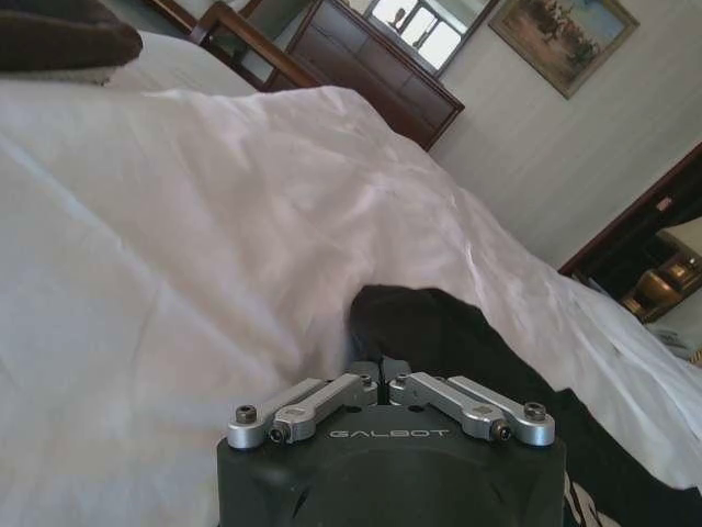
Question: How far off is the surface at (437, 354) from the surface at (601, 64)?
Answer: 3.38 metres

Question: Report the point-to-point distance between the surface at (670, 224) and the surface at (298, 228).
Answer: 3.59 metres

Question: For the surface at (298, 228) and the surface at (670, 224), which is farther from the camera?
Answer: the surface at (670, 224)

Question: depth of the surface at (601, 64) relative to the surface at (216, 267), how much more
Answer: 2.66 metres

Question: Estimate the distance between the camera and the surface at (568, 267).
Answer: 3.39 metres

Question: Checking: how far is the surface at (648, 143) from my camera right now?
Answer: 3.08 metres

